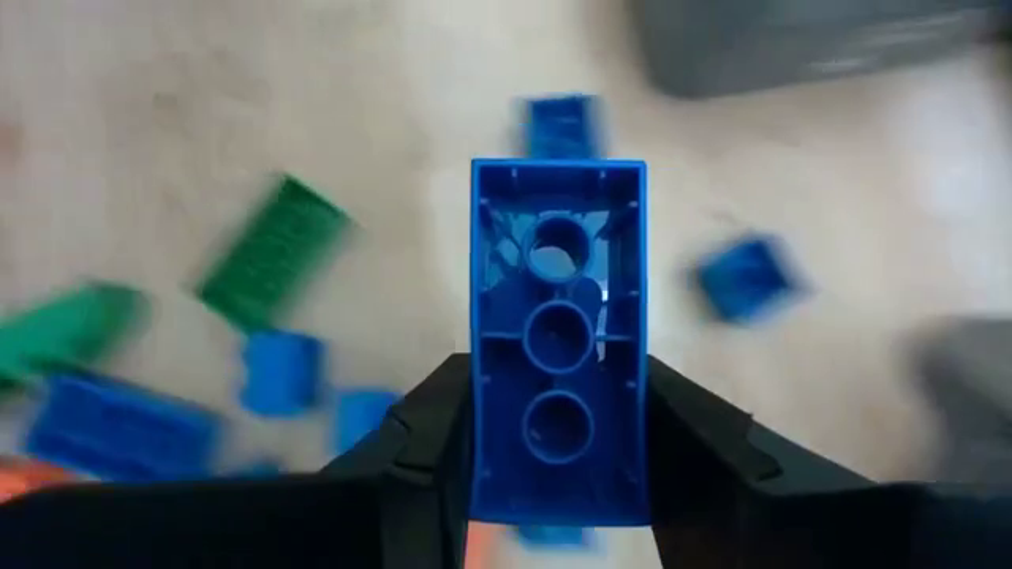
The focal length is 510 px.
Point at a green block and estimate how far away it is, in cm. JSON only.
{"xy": [272, 260], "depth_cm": 21.7}
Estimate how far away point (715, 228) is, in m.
0.244
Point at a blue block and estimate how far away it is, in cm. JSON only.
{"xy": [535, 386], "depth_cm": 8.8}
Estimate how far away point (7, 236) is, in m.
0.218
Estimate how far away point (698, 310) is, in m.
0.238
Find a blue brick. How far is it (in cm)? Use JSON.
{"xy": [282, 354], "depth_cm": 20.1}
